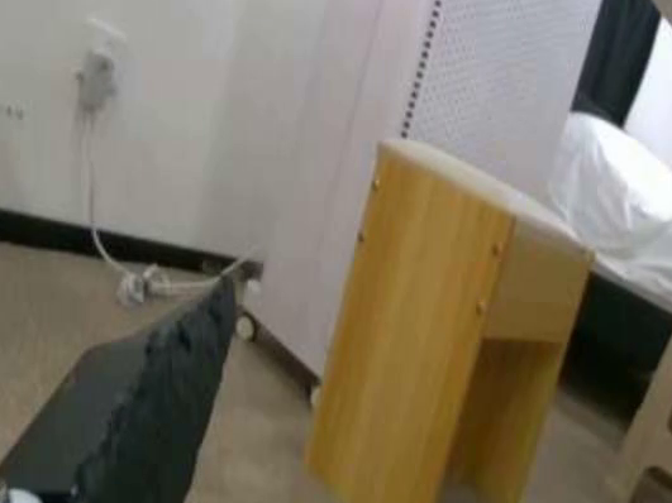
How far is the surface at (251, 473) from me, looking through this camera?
About 0.94 m.
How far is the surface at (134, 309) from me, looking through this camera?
About 1.32 m.
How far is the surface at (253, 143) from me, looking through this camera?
About 1.72 m.
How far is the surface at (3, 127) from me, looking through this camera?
About 1.35 m.
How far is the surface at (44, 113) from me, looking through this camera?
About 1.39 m.
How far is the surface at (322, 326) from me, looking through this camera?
About 1.22 m.
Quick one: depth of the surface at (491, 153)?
About 1.28 m.
